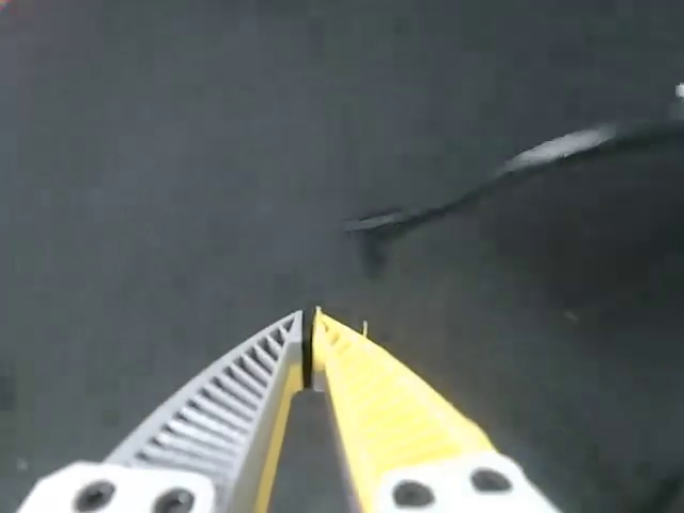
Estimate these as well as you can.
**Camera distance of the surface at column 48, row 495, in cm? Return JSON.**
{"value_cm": 7.0}

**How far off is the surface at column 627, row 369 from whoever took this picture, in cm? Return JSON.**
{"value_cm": 17.7}

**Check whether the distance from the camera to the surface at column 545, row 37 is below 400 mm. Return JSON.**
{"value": true}

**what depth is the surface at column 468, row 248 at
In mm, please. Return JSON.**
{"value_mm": 204}

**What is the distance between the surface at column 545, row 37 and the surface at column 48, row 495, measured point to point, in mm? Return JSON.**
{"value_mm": 222}

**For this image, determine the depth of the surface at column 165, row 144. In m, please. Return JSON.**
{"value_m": 0.280}

